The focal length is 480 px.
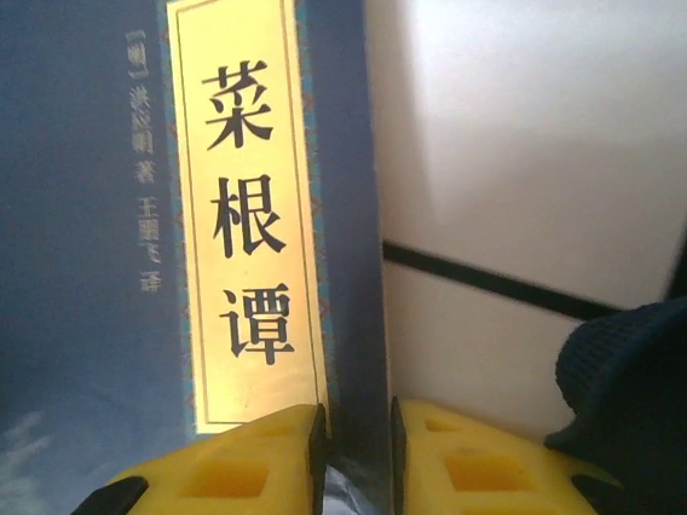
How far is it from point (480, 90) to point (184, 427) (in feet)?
0.303

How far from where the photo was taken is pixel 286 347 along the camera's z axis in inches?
3.80

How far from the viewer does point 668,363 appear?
0.210 feet

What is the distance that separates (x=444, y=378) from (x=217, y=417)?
4.9 centimetres

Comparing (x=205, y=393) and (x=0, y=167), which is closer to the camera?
(x=205, y=393)

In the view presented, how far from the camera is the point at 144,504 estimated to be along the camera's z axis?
0.059 metres

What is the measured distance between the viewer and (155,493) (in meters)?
0.061

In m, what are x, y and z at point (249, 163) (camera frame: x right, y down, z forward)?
(-0.019, -0.019, 0.098)

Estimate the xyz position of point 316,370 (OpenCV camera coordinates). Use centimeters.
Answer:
(-0.5, 2.2, 9.4)

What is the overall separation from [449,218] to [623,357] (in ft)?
0.120

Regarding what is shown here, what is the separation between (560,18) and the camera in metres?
0.075

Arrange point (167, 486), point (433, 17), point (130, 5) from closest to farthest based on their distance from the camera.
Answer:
1. point (167, 486)
2. point (433, 17)
3. point (130, 5)

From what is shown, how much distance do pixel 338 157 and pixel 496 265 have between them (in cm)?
3.5

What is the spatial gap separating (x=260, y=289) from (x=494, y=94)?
5.7cm

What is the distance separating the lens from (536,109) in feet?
0.257

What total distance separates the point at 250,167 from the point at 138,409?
62mm

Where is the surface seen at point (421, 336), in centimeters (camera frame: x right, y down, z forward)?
(1.5, 1.5, 9.3)

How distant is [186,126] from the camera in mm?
104

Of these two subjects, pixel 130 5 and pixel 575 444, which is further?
pixel 130 5

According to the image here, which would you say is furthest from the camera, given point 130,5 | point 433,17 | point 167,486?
point 130,5

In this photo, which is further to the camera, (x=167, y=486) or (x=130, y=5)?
(x=130, y=5)

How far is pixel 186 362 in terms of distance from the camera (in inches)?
4.14

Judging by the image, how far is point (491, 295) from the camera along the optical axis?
0.085 meters
